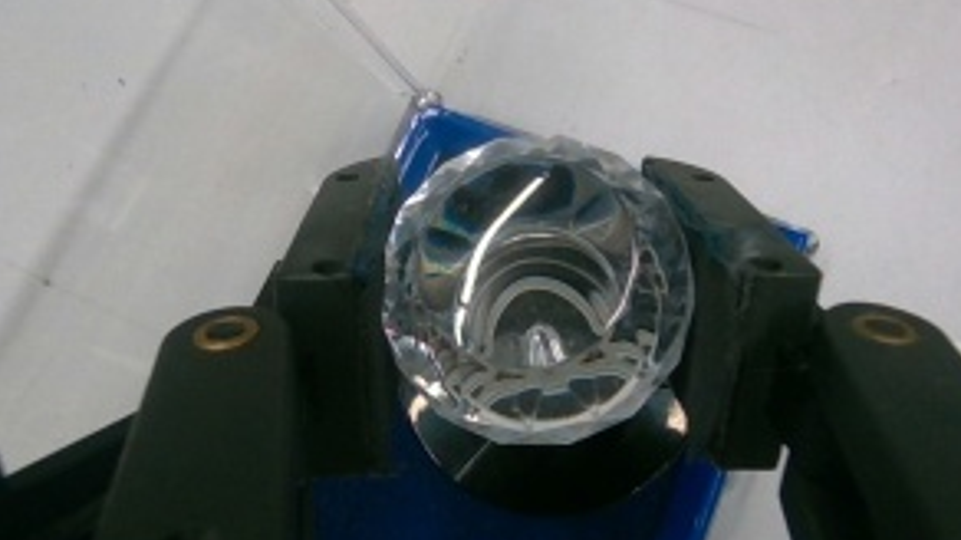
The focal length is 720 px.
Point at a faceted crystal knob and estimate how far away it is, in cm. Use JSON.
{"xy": [538, 274], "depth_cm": 10.0}
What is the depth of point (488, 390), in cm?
9.2
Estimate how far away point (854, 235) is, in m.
0.150
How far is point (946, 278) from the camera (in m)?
0.145
